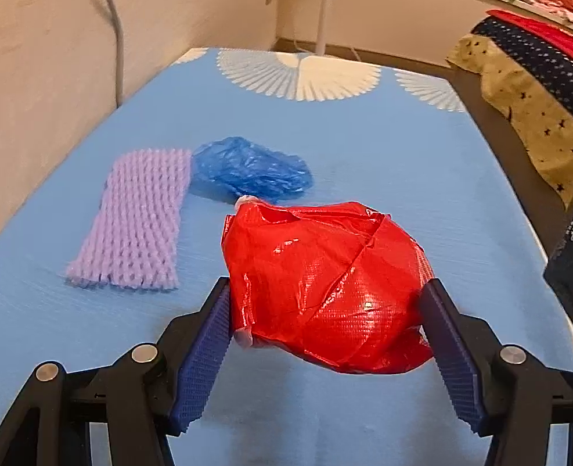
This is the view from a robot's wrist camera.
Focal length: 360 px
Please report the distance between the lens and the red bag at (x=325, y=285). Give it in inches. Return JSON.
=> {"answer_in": 4.3}
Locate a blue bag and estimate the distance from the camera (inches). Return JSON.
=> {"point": [253, 169], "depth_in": 11.5}
